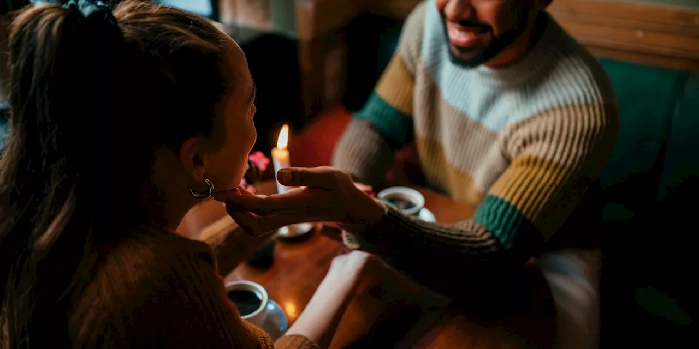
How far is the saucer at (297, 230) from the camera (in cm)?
121.6
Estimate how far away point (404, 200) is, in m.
1.345
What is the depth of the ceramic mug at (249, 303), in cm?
98.7
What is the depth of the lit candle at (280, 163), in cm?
106.8
